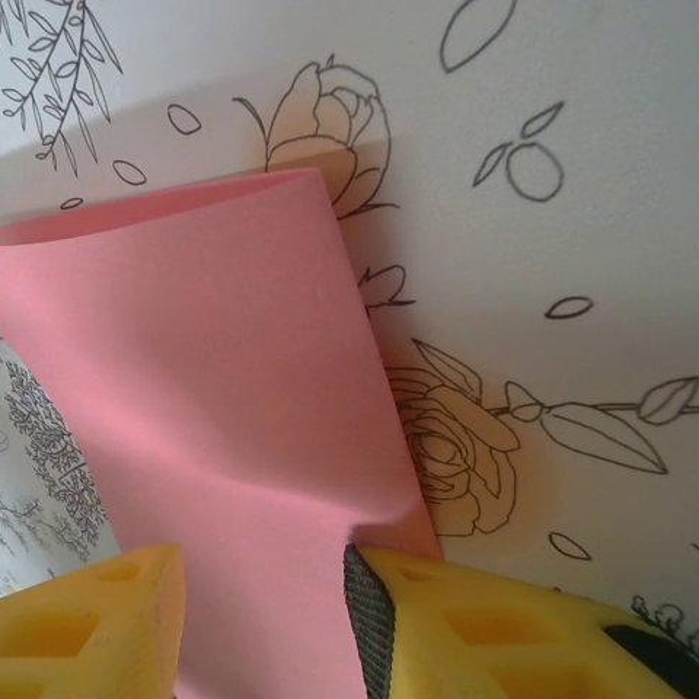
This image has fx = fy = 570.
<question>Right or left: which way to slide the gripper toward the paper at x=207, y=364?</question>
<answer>left</answer>
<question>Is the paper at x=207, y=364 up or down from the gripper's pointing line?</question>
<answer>up</answer>
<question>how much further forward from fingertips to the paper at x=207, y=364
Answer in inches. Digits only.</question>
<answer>0.3</answer>
